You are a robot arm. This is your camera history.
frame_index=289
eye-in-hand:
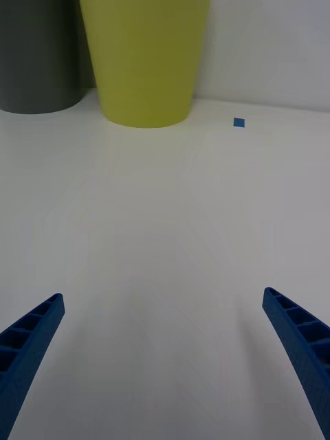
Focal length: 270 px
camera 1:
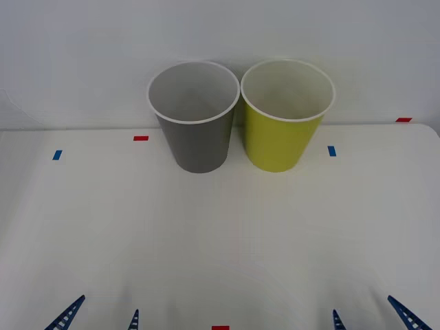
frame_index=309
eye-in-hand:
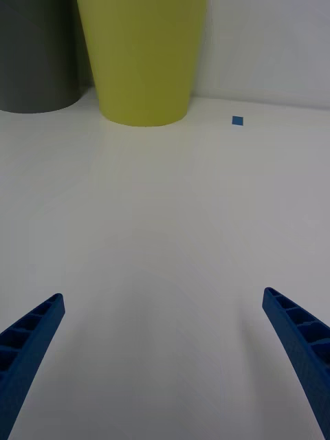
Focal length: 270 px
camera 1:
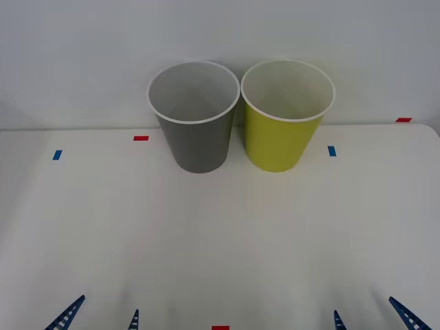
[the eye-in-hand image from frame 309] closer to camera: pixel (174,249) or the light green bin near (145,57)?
Pixel (174,249)
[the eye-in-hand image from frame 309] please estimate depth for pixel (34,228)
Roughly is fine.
Approximately 26 cm
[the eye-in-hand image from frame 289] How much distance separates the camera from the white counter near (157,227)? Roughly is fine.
Approximately 27 cm
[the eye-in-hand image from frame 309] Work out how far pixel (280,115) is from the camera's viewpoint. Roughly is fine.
Approximately 51 cm
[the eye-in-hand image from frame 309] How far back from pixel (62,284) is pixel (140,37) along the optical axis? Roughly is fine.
Approximately 13 cm
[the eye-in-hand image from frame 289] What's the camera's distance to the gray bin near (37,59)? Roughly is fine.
Approximately 40 cm
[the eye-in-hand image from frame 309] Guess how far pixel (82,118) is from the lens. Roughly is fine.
Approximately 45 cm
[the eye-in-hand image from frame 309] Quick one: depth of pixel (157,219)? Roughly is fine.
Approximately 27 cm
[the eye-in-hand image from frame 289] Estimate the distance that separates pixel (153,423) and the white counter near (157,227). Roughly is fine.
Approximately 16 cm
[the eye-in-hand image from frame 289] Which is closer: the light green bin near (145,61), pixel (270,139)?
The light green bin near (145,61)
